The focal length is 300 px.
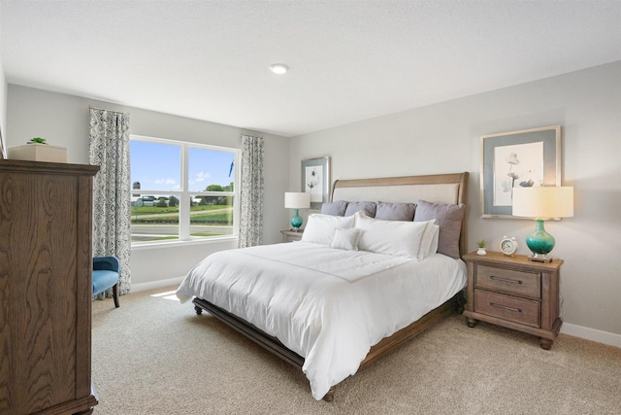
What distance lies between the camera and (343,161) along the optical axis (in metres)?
4.87

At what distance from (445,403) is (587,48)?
9.64 feet

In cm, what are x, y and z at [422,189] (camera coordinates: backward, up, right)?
(-379, 24, 143)

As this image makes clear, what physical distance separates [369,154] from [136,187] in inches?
135

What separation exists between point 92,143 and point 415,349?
428cm

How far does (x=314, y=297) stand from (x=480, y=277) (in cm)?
191

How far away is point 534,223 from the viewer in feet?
10.1

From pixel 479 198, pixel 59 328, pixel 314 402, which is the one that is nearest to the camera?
pixel 59 328

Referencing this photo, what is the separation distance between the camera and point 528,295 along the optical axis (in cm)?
266

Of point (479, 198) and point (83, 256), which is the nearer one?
point (83, 256)

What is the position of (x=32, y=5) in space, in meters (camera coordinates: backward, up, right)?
(-1.90, 1.29, -1.78)

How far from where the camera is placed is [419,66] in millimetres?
2738

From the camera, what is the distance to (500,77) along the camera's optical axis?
2.97 metres

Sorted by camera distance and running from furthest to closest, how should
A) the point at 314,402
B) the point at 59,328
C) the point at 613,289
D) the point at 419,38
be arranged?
the point at 613,289, the point at 419,38, the point at 314,402, the point at 59,328

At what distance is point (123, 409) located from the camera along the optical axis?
5.98 ft

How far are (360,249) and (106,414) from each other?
8.20 ft

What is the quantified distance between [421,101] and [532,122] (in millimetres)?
1193

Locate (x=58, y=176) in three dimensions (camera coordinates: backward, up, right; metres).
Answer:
(-1.01, 0.11, -0.86)

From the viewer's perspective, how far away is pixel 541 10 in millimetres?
1936

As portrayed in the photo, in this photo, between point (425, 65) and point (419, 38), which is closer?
point (419, 38)

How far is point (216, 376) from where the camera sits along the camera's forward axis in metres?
2.17

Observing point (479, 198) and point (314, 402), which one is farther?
point (479, 198)

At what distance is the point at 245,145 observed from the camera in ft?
16.9
